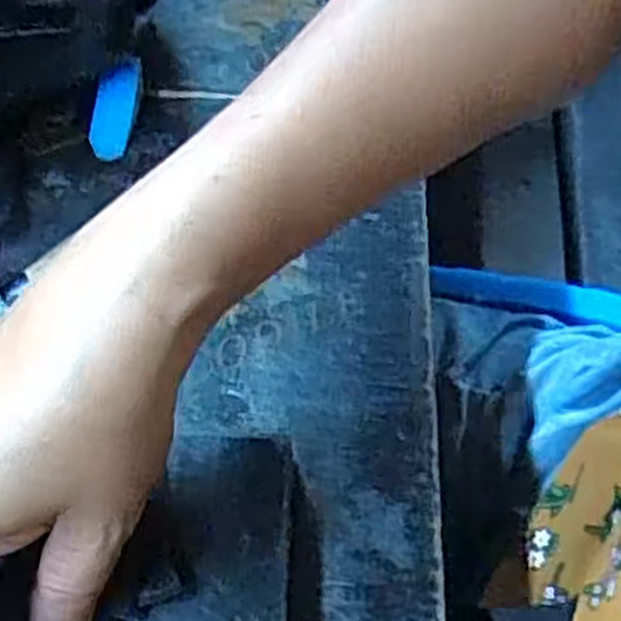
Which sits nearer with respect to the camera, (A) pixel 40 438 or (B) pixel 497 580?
(A) pixel 40 438

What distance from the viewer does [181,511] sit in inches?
11.88

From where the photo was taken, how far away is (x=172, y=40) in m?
0.457

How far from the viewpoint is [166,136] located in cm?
42.0

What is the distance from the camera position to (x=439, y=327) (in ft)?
1.760

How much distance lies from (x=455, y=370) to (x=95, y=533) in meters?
0.296

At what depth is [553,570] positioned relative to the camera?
388 mm

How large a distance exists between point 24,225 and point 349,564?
20.3 centimetres

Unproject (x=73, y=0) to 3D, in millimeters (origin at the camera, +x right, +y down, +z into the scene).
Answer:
(-98, -128, 363)

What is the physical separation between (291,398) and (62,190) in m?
0.146

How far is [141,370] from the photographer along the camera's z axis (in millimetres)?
228

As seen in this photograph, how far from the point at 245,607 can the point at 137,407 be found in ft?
0.309

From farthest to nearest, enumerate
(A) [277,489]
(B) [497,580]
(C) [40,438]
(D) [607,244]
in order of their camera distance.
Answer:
(D) [607,244] → (B) [497,580] → (A) [277,489] → (C) [40,438]

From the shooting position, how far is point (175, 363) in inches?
9.34

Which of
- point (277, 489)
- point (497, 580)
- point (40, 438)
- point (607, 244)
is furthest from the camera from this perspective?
point (607, 244)

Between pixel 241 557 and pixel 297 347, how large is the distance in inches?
3.84

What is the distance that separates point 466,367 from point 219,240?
291 millimetres

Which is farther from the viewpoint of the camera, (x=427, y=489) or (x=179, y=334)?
(x=427, y=489)

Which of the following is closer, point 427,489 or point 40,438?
point 40,438

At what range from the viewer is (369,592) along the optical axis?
311mm

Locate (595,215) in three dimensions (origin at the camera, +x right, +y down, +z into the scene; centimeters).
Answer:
(20.9, -7.0, 69.7)

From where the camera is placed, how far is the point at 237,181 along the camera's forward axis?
0.242 metres

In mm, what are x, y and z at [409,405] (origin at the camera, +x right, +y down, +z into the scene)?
(37, 37, 350)
